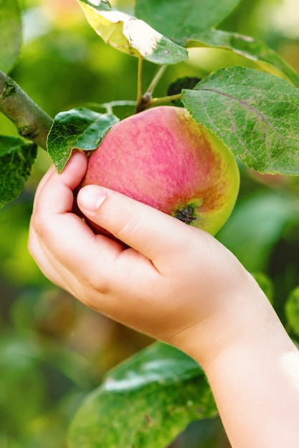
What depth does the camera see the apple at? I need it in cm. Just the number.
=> 35.3
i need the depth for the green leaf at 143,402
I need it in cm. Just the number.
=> 46.7
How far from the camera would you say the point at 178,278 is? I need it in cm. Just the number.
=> 35.1
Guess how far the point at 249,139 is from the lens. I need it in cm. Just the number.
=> 33.9
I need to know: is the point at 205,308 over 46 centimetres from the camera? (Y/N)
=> N
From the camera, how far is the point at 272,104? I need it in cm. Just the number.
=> 34.4
